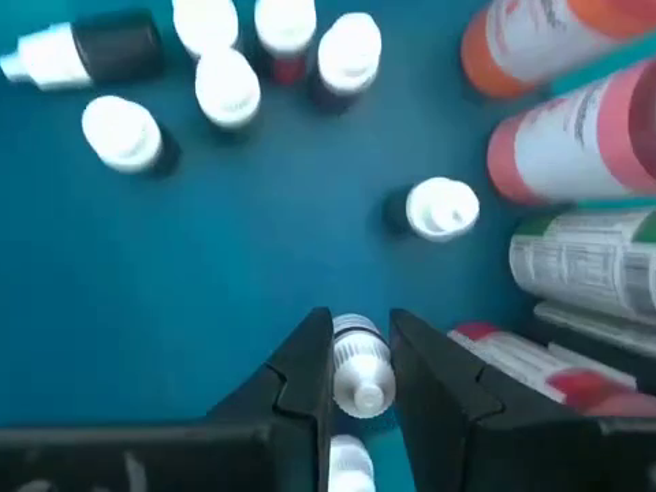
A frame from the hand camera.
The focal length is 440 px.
Question: From the camera, how far is the small food coloring bottle at <356, 372>?
Answer: Looks like 0.092 m.

Question: What's the z-distance of the point at <171, 120> from the camera?
Answer: Approximately 0.157 m.

Question: Can you measure the point at <588, 301> to the point at <406, 93>?
Answer: Around 0.095 m.

Question: What's the distance to the point at <390, 381> from the camera position?
Answer: Looks like 0.094 m.

Question: i need the depth for the point at <406, 93>
Answer: It's about 0.169 m away.

